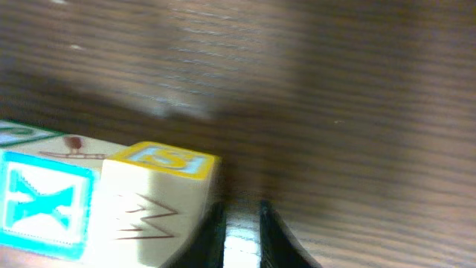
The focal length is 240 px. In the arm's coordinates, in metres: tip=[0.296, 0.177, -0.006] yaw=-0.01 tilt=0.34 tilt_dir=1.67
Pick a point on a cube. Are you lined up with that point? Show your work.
Cube: at (149, 208)
Going straight down, the gripper lands at: (235, 215)
Gap right in the picture ~ -0.023 m
Gap up in the picture ~ 0.015 m
Picture right, in the arm's axes = (cos(yaw), sin(yaw)) = (cos(-0.01), sin(-0.01)) = (1.000, -0.010)
Picture up, in the arm's axes = (-sin(yaw), cos(yaw)) = (0.010, 1.000)
Move = gap right * picture right + gap up * picture up = -0.023 * (1.000, -0.010) + 0.015 * (0.010, 1.000) = (-0.023, 0.015) m
Target = tip + move = (0.296, 0.177) + (-0.023, 0.015) = (0.273, 0.192) m
Length of the move = sqrt((-0.023)**2 + 0.015**2) = 0.027 m
Lined up (within 0.02 m)? 0.027 >= 0.02, so no
